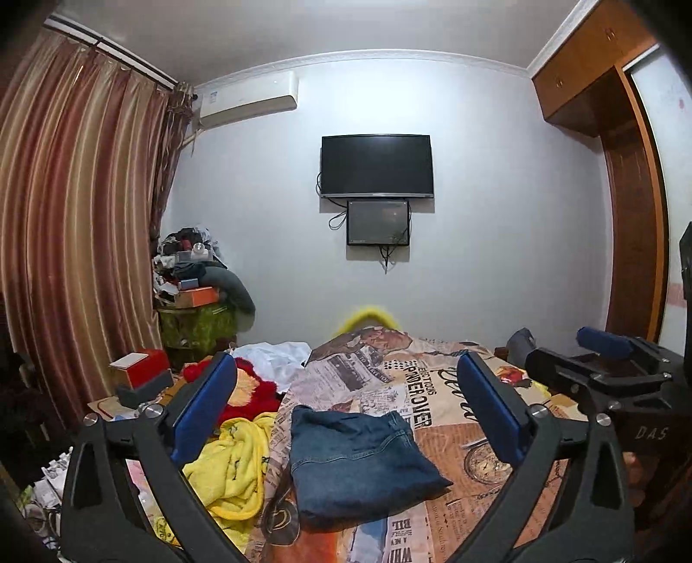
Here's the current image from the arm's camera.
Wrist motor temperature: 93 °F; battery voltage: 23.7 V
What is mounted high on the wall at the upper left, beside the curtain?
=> An air conditioner
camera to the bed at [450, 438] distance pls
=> 0.48m
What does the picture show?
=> A gripper reaches over a bed with folded denim and a newspaper-print cover, in a cluttered bedroom with a wall-mounted screen and striped curtains.
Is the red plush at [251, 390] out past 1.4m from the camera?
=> No
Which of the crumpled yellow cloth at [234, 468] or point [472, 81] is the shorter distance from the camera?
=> The crumpled yellow cloth at [234, 468]
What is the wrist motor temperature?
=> The wrist motor temperature is 93 °F.
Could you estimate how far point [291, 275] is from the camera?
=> 1.86m
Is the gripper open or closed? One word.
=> Open
